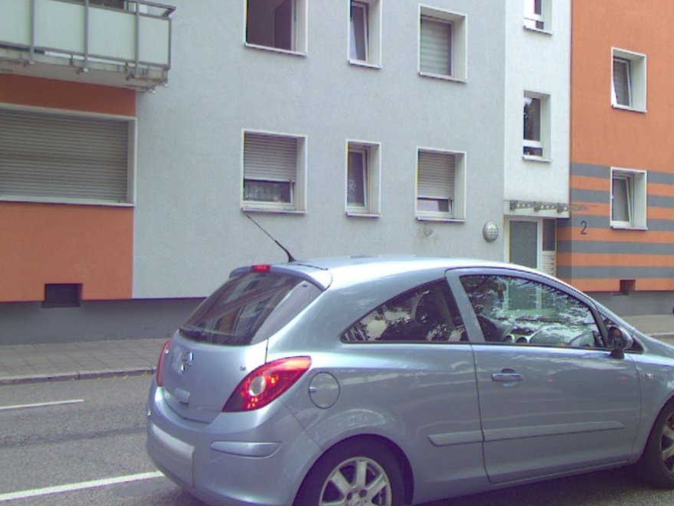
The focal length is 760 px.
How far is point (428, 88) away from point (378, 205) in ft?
8.44

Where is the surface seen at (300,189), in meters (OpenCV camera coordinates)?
(-0.67, -1.09, 13.60)

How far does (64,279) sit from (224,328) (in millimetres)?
9031

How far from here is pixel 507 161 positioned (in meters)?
16.4

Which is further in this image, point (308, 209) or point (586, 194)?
point (586, 194)

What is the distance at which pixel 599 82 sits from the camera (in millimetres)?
17866

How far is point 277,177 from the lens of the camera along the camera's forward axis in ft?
45.9

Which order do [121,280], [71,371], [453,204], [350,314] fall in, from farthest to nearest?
1. [453,204]
2. [121,280]
3. [71,371]
4. [350,314]

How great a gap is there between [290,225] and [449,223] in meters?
3.66

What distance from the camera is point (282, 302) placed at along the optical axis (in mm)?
3553

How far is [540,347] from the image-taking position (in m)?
4.41

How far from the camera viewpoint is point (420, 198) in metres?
15.6

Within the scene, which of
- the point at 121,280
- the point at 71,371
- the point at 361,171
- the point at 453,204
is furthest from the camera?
the point at 453,204

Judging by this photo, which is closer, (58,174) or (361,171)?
(58,174)

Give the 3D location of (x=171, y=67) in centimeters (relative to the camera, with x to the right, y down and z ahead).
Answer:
(-271, -292, 1228)

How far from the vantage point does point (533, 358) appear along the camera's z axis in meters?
4.19

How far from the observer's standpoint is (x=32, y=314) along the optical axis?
11.3 meters

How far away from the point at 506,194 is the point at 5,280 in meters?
10.2

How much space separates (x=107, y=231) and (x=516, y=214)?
930cm

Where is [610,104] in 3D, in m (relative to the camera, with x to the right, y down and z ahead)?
(6.44, -3.37, 18.00)

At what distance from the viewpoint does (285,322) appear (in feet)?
11.9

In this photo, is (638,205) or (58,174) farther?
(638,205)

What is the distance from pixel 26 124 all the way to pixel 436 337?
9246 mm
